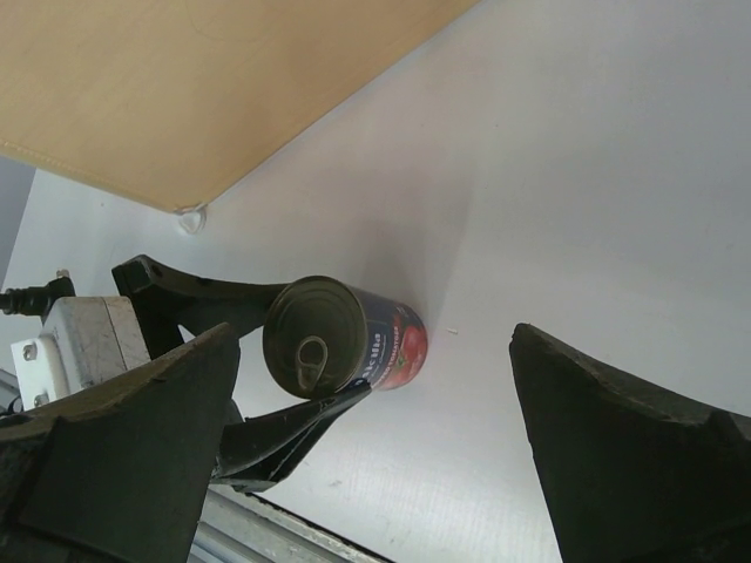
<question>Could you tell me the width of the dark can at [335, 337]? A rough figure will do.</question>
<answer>~6 cm</answer>
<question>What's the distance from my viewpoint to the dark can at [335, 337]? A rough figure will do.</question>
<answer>~27 cm</answer>
